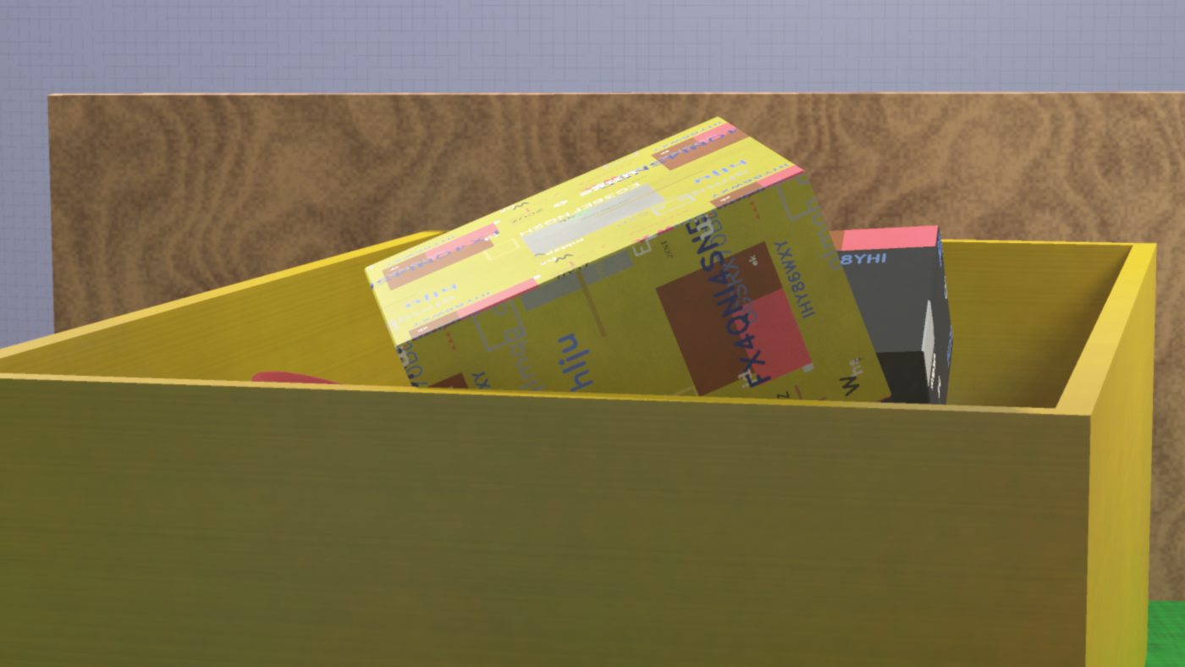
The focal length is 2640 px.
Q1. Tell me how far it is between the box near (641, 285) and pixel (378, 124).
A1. 643 mm

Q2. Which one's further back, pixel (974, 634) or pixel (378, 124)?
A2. Pixel (378, 124)

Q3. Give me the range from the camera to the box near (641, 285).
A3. 893 mm

